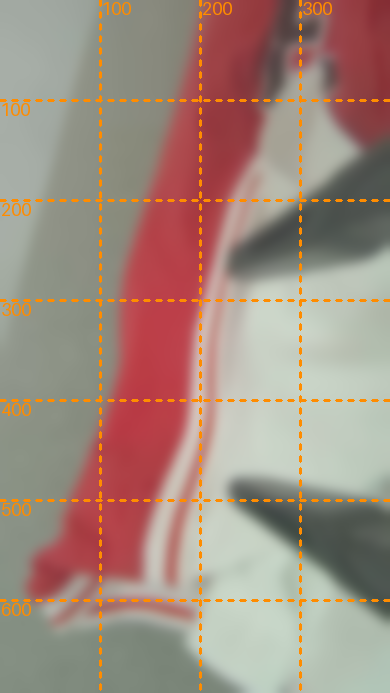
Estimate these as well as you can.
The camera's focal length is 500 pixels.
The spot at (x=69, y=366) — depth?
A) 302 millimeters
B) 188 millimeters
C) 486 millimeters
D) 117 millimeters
A
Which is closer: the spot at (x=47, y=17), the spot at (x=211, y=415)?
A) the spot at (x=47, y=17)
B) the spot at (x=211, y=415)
B
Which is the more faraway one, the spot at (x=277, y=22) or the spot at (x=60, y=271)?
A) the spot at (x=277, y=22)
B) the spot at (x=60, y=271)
B
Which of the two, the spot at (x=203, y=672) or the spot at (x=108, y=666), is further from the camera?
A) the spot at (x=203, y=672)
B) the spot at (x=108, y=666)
B
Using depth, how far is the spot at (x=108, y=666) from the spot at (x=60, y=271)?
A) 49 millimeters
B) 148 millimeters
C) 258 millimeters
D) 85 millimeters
C
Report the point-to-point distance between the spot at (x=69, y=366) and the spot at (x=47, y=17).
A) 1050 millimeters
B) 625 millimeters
B
